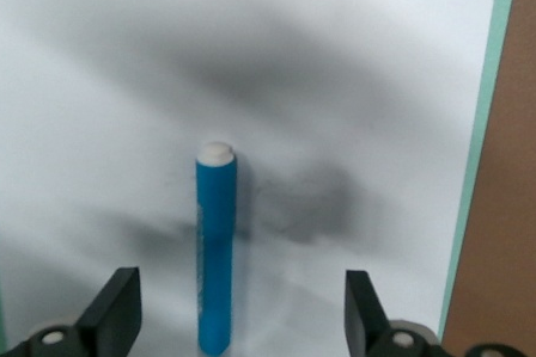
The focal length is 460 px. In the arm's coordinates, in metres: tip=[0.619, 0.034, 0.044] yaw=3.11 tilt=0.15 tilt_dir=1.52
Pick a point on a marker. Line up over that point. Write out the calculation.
Marker: pixel (215, 252)
Spot straight below the gripper: (251, 228)
Offset right in the image ~ -0.016 m
Offset up in the image ~ -0.006 m
Image right, in the arm's axes = (cos(yaw), sin(yaw)) = (cos(3.11), sin(3.11)) = (-1.000, 0.032)
Image up, in the arm's axes = (-sin(yaw), cos(yaw)) = (-0.032, -1.000)
Move = offset right * image right + offset up * image up = -0.016 * (-1.000, 0.032) + (-0.006) * (-0.032, -1.000) = (0.016, 0.005) m
Goal = tip + move = (0.619, 0.034) + (0.016, 0.005) = (0.635, 0.039) m
Distance to move = sqrt(0.016**2 + 0.005**2) = 0.017 m
Lined up to begin with (within 0.02 m)? 0.017 < 0.02, so yes
